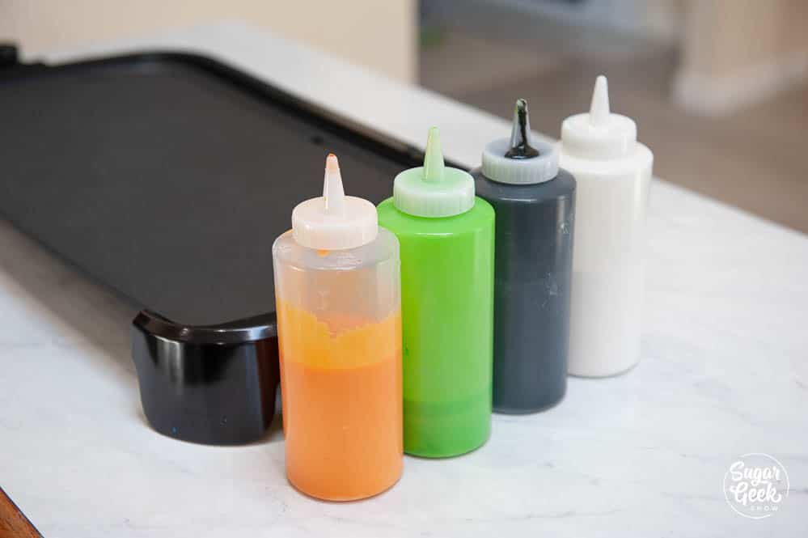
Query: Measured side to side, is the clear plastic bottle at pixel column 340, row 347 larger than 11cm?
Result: no
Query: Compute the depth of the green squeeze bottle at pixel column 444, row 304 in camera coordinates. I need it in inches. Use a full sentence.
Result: The estimated depth of the green squeeze bottle at pixel column 444, row 304 from the camera is 33.7in.
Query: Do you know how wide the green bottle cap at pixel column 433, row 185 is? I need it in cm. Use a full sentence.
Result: To grasp the green bottle cap at pixel column 433, row 185, the gripper must open about 4.4cm.
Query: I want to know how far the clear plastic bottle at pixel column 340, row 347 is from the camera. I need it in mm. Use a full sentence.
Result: The camera is separated from the clear plastic bottle at pixel column 340, row 347 by 819mm.
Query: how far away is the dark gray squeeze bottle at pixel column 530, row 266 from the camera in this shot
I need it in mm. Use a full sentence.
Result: From the viewpoint of this photo, the dark gray squeeze bottle at pixel column 530, row 266 is 893mm away.
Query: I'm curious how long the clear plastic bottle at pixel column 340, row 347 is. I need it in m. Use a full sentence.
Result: A ruler laid along the clear plastic bottle at pixel column 340, row 347 would read about 0.185m.
